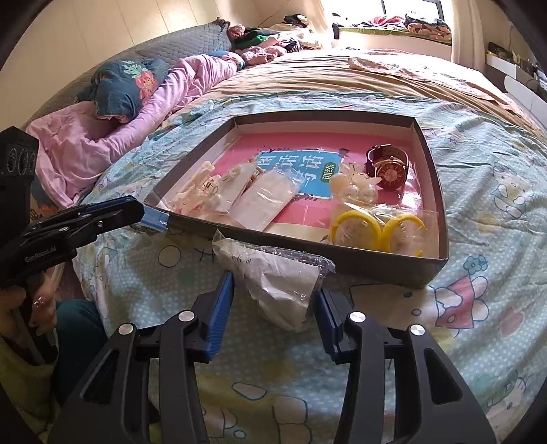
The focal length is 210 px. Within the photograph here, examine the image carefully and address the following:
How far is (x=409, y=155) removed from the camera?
0.213 metres

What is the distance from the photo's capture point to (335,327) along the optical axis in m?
0.073

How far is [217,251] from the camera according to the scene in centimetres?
12.9

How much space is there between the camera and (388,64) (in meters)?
0.566

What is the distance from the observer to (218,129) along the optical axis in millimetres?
316

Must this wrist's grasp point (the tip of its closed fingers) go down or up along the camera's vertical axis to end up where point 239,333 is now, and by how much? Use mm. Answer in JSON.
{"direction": "down", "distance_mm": 42}

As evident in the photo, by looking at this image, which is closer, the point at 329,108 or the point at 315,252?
the point at 315,252

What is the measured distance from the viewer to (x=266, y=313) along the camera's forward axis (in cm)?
10.2

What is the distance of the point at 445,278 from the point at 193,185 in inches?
10.54

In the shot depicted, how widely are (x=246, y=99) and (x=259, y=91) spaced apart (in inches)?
3.03

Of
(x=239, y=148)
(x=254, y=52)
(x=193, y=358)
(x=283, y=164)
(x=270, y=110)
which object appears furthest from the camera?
(x=254, y=52)

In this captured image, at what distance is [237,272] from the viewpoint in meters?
0.116

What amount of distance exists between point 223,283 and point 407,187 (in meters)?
0.196

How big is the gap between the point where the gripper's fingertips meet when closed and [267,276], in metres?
0.026

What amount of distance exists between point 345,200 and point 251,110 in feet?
1.304

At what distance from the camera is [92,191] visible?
427 millimetres

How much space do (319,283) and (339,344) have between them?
0.119 feet

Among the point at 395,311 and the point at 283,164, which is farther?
the point at 283,164

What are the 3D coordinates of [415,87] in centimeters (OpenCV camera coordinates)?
(38.6, -36.8, 37.0)

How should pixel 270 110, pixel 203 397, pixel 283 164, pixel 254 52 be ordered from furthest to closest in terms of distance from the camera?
pixel 254 52
pixel 270 110
pixel 283 164
pixel 203 397

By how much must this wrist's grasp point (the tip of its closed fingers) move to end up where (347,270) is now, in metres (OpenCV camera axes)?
(0.052, -0.004, 0.008)

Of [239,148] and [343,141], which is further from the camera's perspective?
[239,148]

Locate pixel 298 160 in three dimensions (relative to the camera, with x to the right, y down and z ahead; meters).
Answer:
(0.033, -0.079, 0.250)

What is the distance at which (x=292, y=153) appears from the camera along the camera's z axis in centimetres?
26.6

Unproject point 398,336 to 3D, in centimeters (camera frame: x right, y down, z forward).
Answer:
(5.2, 4.6, 6.5)

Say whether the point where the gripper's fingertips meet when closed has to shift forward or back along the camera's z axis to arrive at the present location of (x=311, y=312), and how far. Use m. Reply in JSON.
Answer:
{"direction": "back", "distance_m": 0.032}

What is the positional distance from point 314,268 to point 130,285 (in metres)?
0.207
